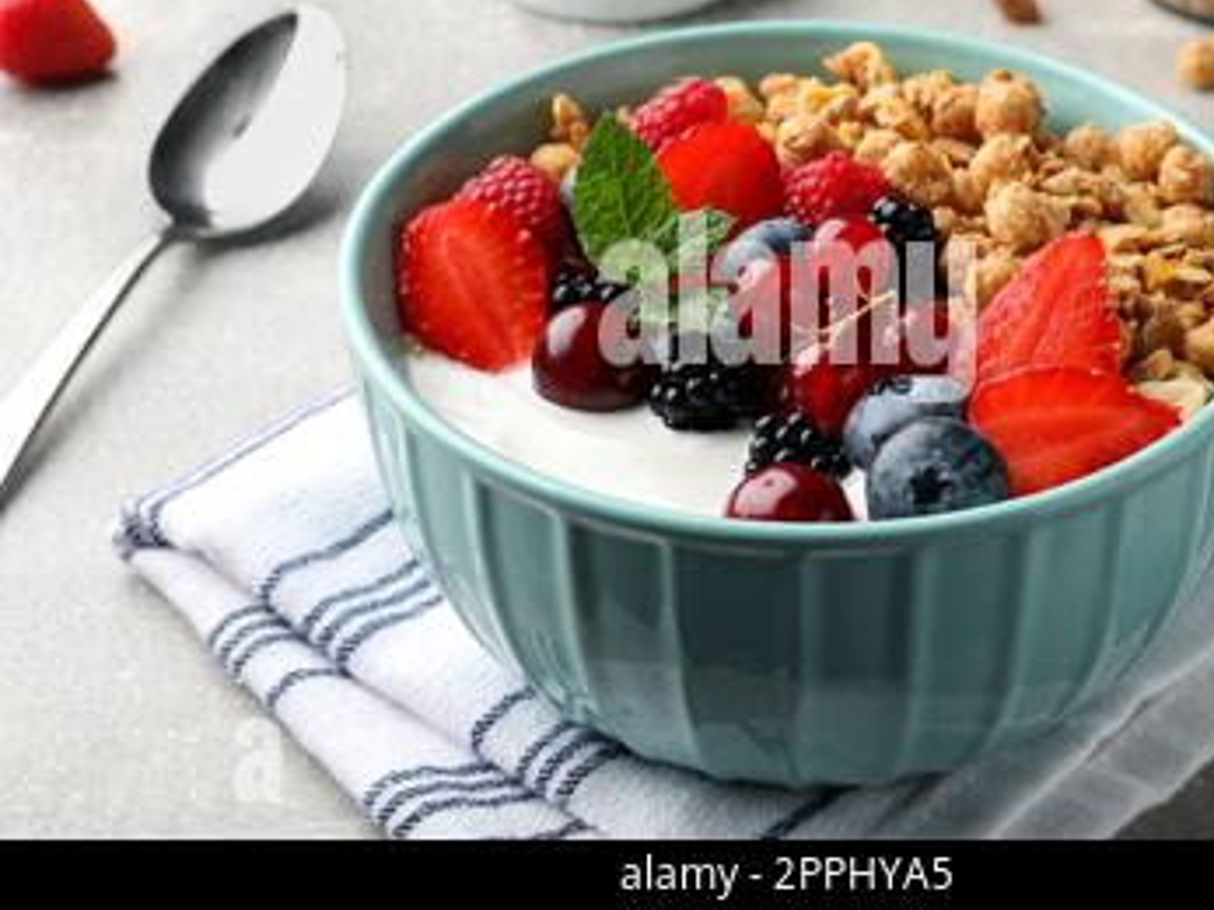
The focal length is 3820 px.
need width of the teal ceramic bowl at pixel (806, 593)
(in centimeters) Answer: 13.3 centimeters or so.
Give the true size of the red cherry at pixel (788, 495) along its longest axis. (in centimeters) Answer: Probably 1.7 centimeters.
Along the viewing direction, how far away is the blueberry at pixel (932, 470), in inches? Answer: It's about 23.1 inches away.
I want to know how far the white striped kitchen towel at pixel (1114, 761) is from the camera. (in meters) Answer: It's 0.644 meters away.
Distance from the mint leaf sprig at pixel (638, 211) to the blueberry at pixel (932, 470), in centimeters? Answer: Looks like 8.1 centimeters.
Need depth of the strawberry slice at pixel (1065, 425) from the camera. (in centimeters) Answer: Looks like 60.0 centimeters.
